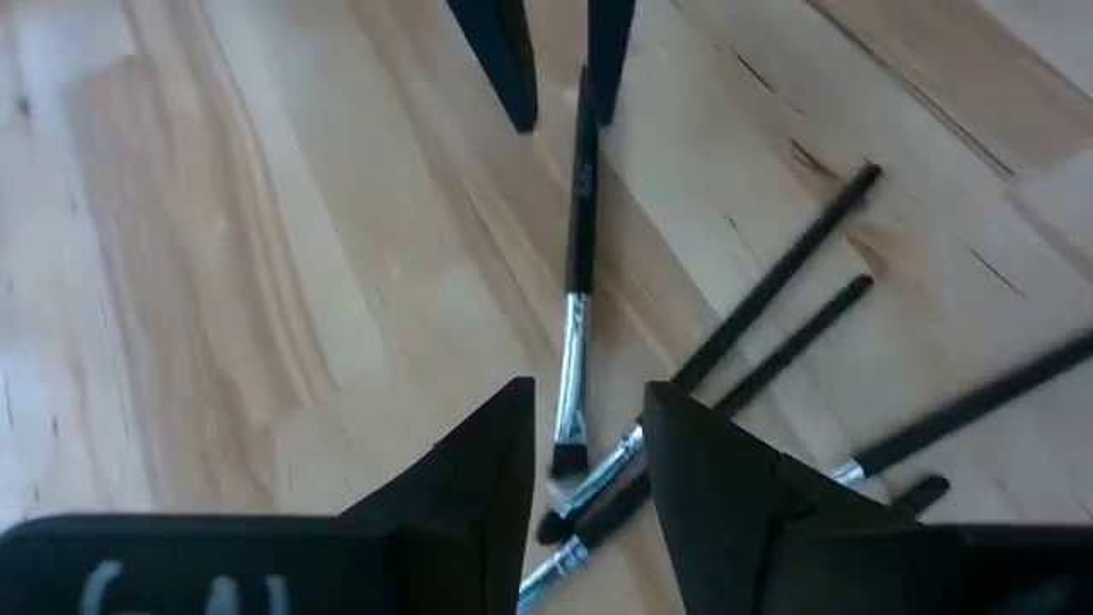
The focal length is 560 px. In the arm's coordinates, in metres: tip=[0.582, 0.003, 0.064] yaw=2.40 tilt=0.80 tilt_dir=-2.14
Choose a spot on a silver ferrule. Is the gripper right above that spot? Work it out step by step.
Silver ferrule: pixel (571, 433)
Spot straight below the gripper: (616, 448)
Gap right in the picture ~ -0.012 m
Gap up in the picture ~ 0.004 m
Picture right, in the arm's axes = (cos(yaw), sin(yaw)) = (cos(2.40), sin(2.40)) = (-0.737, 0.675)
Picture up, in the arm's axes = (-sin(yaw), cos(yaw)) = (-0.675, -0.737)
Move = gap right * picture right + gap up * picture up = -0.012 * (-0.737, 0.675) + 0.004 * (-0.675, -0.737) = (0.006, -0.011) m
Goal = tip + move = (0.582, 0.003) + (0.006, -0.011) = (0.588, -0.008) m
Distance to move = sqrt(0.006**2 + (-0.011)**2) = 0.013 m
Lined up (within 0.02 m)? 0.013 < 0.02, so yes
